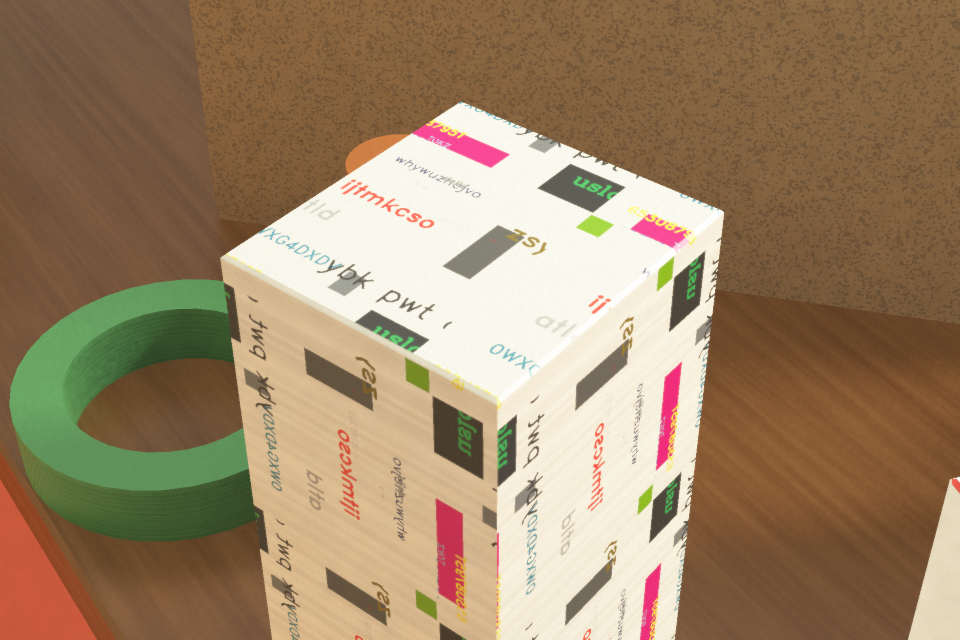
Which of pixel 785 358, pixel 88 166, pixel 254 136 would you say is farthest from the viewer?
pixel 88 166

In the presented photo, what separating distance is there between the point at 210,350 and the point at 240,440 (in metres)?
0.076

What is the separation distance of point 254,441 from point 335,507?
0.91 inches

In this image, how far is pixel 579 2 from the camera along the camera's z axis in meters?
0.555

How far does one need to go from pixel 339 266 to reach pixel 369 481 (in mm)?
43

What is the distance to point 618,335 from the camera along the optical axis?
291mm

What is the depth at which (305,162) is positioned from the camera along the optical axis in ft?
2.063

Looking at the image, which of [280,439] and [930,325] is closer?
[280,439]

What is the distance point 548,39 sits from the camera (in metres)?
0.567

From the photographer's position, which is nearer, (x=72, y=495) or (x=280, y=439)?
(x=280, y=439)

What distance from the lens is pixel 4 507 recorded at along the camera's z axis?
1739mm

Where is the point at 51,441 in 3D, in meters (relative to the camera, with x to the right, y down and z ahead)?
(-0.142, 0.040, 0.518)

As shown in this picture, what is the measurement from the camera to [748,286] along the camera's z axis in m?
0.614

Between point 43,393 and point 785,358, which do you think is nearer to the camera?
point 43,393

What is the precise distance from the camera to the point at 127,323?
568mm

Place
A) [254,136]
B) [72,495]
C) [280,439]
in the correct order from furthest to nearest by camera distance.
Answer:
[254,136] → [72,495] → [280,439]

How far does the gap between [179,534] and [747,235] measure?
0.796 ft

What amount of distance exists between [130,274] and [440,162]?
1.101 ft

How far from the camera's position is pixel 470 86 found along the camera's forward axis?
0.588m

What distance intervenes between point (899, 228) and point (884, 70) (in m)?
0.067

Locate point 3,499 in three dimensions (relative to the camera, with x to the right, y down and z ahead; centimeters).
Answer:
(-53.5, 20.2, 174.8)

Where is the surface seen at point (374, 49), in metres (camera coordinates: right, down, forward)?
(-0.040, -0.102, 0.588)

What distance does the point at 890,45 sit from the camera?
537 millimetres
